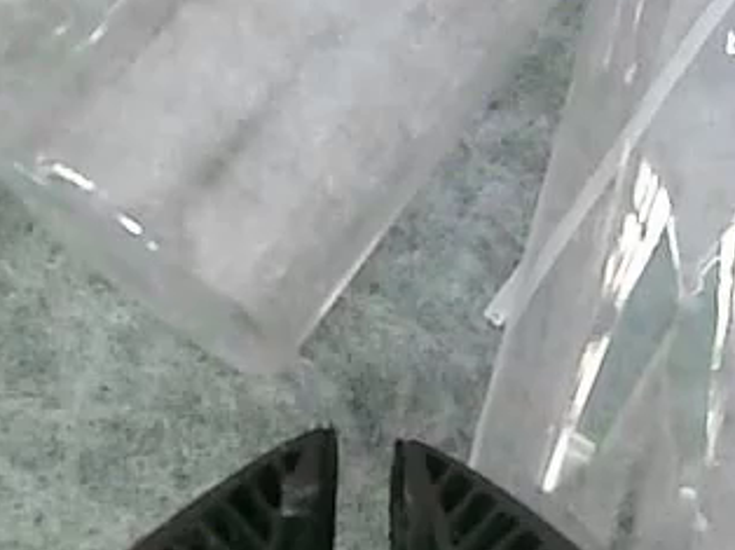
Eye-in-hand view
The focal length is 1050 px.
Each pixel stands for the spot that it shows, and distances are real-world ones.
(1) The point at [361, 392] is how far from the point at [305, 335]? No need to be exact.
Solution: 1 cm.
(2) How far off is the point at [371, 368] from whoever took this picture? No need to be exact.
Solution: 15 cm.
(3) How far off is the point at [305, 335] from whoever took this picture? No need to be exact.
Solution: 15 cm.
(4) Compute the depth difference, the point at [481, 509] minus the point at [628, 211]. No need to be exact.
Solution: -4 cm.
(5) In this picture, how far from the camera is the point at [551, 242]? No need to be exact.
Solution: 16 cm.
